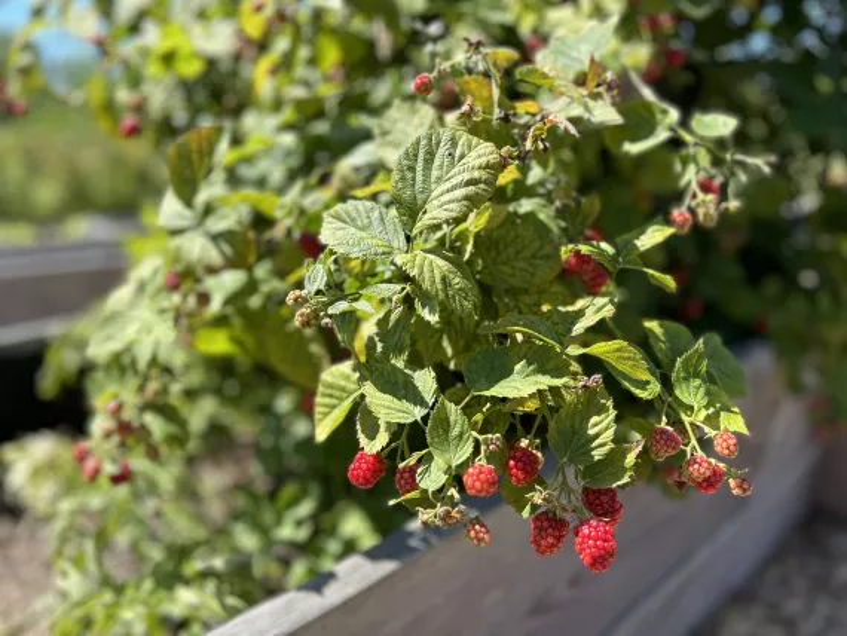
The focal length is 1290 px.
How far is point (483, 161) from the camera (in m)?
0.538
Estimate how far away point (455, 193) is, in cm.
53.4
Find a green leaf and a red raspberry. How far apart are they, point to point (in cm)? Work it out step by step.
Green leaf: at (443, 179), depth ≈ 53.9 cm
Red raspberry: at (595, 544), depth ≈ 49.5 cm
Difference across the image ≈ 15.6 cm
Depth difference = 53.9 − 49.5 = 4.4 cm
Straight-line distance = √(difference across the image² + depth difference²) = √(15.6² + 4.4²) = 16.2 cm
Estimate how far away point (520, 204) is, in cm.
62.7
